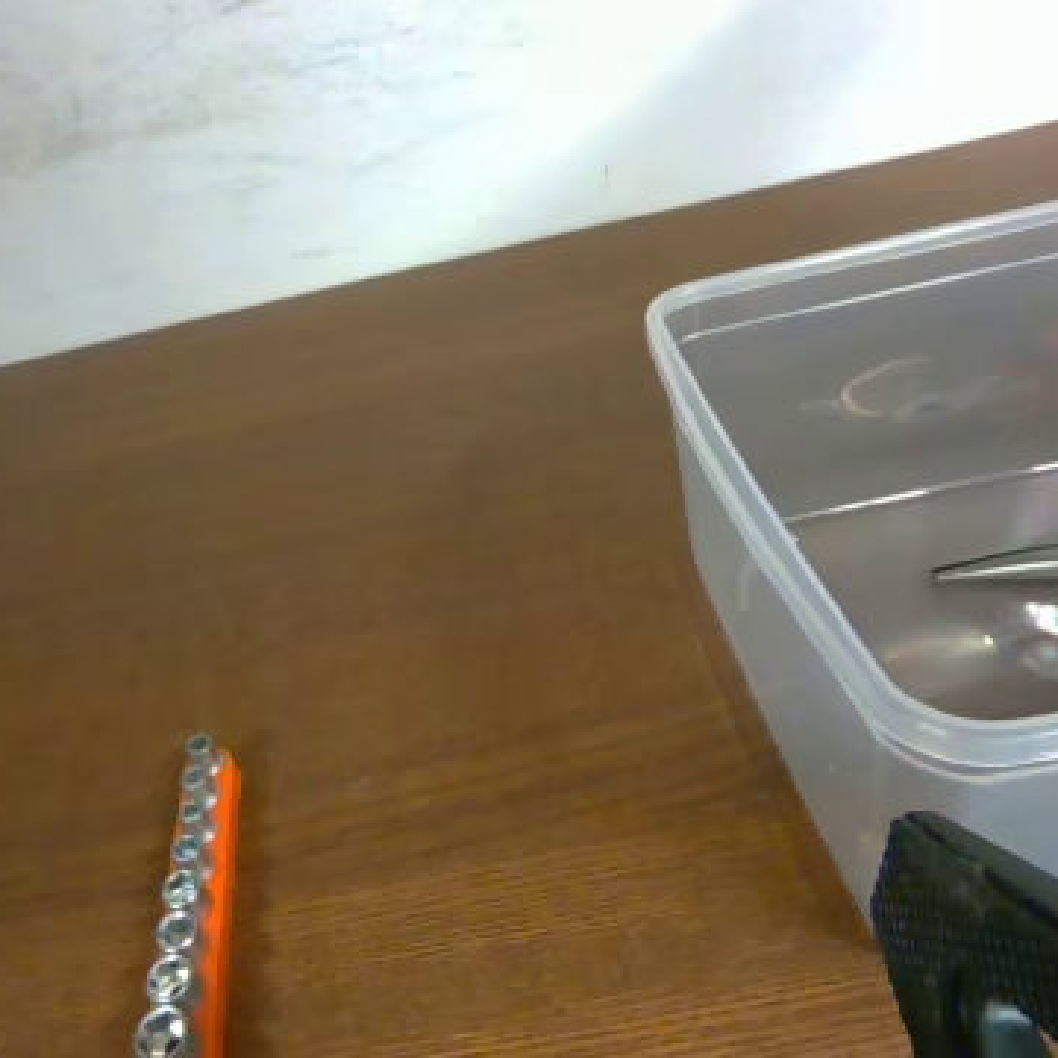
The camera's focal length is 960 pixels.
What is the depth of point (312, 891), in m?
0.278
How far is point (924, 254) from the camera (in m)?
0.290
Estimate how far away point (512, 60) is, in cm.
55.3
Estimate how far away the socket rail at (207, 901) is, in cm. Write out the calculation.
True size ≈ 2.1 cm
Opposite edges: (159, 893), (234, 906)
Size in the image = sqrt((234 - 159)^2 + (906 - 893)^2) = 76 px
Distance from the camera = focal length * true size / size in the image = 960 * 2.1 / 76 = 26.5 cm
